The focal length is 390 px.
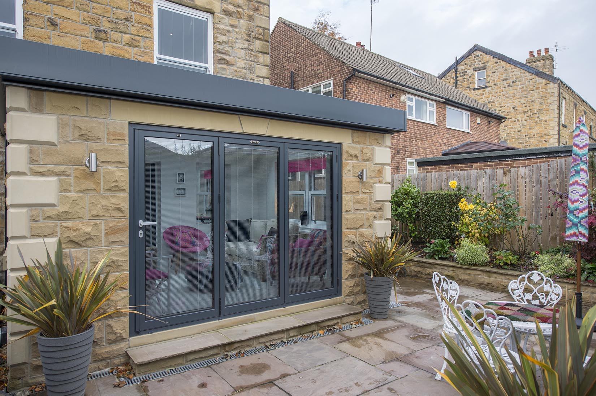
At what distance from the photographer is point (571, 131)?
71.5 ft

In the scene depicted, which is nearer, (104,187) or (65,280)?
(65,280)

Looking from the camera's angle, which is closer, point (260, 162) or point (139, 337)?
point (139, 337)

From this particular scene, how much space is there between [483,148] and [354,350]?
10.9m

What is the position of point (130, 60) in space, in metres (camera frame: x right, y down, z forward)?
(-1.69, -1.38, 3.92)

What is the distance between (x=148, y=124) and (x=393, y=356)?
3707mm

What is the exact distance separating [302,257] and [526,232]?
5.21 m

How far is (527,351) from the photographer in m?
4.11

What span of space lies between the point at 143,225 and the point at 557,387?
151 inches

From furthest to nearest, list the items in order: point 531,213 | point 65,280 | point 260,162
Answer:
point 531,213 → point 260,162 → point 65,280

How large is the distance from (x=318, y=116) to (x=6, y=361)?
14.7 ft

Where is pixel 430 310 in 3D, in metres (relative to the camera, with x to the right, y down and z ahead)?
(2.05, 1.76, 6.07)

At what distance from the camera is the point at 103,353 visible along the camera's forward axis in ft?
12.8

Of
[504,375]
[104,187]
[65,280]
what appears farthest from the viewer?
[104,187]

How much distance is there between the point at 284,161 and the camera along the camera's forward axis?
5.27 meters

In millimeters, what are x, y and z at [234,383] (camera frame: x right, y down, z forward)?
(-586, 1731, 3627)

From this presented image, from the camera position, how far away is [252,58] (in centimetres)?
674

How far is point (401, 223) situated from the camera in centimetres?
1001

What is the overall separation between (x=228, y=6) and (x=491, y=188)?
257 inches

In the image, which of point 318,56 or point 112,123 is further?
point 318,56

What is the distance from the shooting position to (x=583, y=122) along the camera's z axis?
496 cm

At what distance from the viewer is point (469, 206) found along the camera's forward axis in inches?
326

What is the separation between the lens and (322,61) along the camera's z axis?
586 inches
